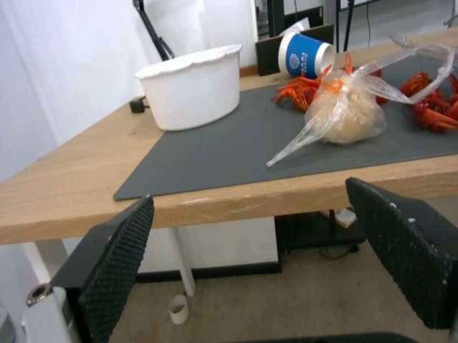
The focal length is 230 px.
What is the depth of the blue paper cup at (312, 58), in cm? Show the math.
Physical size ~ 13.3 cm
Edge pixels: (278, 50), (333, 64)
Size in the image = sqrt((333 - 278)**2 + (64 - 50)**2) = 57 px
Distance = focal length * physical size / size in the image = 230 * 13.3 / 57 = 53.7 cm
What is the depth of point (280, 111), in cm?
41.9
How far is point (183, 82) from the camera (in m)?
0.405
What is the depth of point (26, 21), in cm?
84.9
